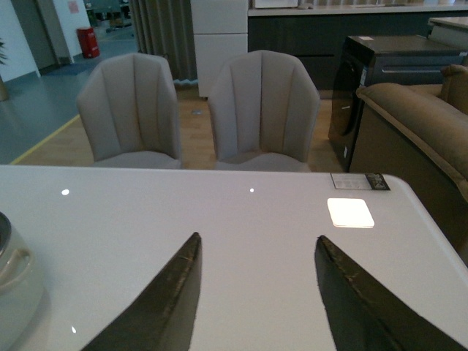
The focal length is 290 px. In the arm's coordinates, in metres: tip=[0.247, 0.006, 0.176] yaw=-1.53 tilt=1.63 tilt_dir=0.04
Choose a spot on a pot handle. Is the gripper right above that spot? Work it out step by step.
Pot handle: at (10, 277)
Where the gripper would land: below the image
Gap right in the image ~ -0.305 m
Gap up in the image ~ 0.198 m
Image right, in the arm's axes = (cos(yaw), sin(yaw)) = (cos(-1.53), sin(-1.53)) = (0.041, -0.999)
Image up, in the arm's axes = (-sin(yaw), cos(yaw)) = (0.999, 0.041)
Move = gap right * image right + gap up * image up = -0.305 * (0.041, -0.999) + 0.198 * (0.999, 0.041) = (0.185, 0.313) m
Target = tip + move = (0.247, 0.006) + (0.185, 0.313) = (0.432, 0.319) m
Length of the move = sqrt(0.185**2 + 0.313**2) = 0.364 m
Lined up (within 0.02 m)? 0.364 >= 0.02, so no
